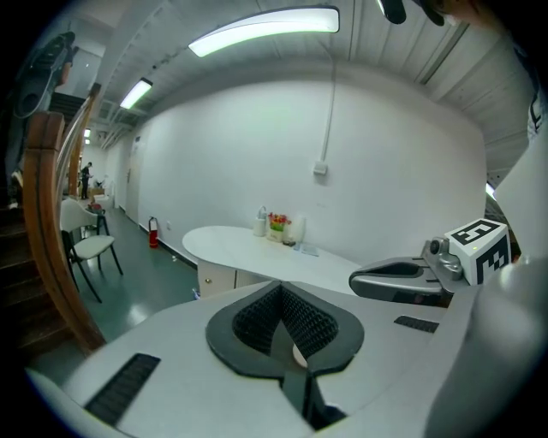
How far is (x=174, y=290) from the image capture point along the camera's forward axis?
3.310ft

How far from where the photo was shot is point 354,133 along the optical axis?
2.608 ft

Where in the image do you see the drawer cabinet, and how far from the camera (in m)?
(218, 276), 0.612 m

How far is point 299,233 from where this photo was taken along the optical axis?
92.8 centimetres

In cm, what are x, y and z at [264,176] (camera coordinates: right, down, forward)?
(-11.2, -33.6, 102.3)

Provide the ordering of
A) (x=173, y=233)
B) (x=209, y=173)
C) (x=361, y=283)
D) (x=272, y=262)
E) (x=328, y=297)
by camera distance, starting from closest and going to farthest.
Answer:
(x=328, y=297) < (x=361, y=283) < (x=272, y=262) < (x=209, y=173) < (x=173, y=233)

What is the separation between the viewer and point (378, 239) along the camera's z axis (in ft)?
2.66

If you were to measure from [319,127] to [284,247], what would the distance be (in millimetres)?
940

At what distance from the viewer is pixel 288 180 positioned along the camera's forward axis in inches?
38.22

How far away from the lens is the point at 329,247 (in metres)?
0.92

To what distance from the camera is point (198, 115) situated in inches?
47.37

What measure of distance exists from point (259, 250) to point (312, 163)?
718 millimetres

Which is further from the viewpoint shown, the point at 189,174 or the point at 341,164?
the point at 189,174

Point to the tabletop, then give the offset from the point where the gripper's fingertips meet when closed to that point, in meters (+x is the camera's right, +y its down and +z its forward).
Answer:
(258, 249), offset (-0.120, 0.126, 0.610)

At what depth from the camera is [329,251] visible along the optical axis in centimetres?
92.2

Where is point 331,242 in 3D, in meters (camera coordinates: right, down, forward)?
(0.400, 0.184, 0.914)

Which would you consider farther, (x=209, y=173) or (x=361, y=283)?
(x=209, y=173)

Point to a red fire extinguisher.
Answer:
(152, 232)

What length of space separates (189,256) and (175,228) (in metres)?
0.42

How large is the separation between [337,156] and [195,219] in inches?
58.90
